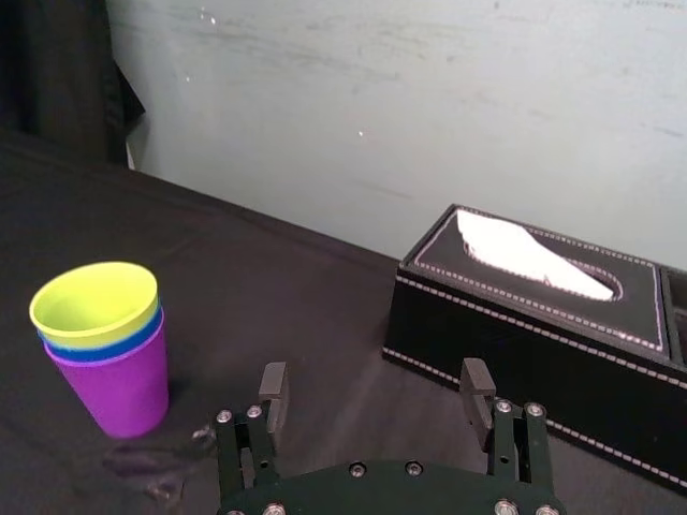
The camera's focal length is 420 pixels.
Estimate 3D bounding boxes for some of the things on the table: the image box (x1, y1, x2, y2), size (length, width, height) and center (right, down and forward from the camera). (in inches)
- purple plastic cup: [44, 314, 169, 438], [2.3, 0.8, 3.1], [-5.3, 3.4, 10.2] in

